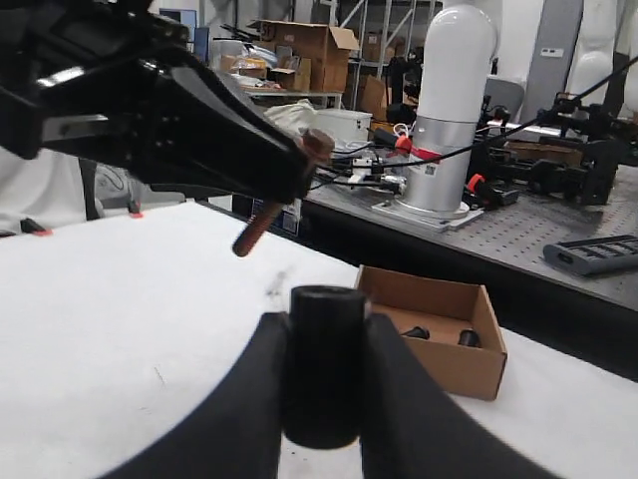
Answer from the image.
<question>Can you tell how far the point at (622, 201) is from the camera? (Unit: millimetres) Number only.</question>
<answer>1125</answer>
<question>Estimate the distance from the camera to the sleeve at (324, 379). (Unit: millimetres) Number only.</question>
<answer>107</answer>
<question>is the point at (502, 347) nearer to camera compared to the point at (326, 362)</question>
<answer>Nope.</answer>
<question>Can you measure the point at (326, 362) to the sleeve at (324, 379)? (Unit: millimetres) Number only.</question>
<answer>4</answer>
<question>The point at (567, 379) and the point at (373, 104): which of them is farther from the lens?</question>
<answer>point at (373, 104)</answer>
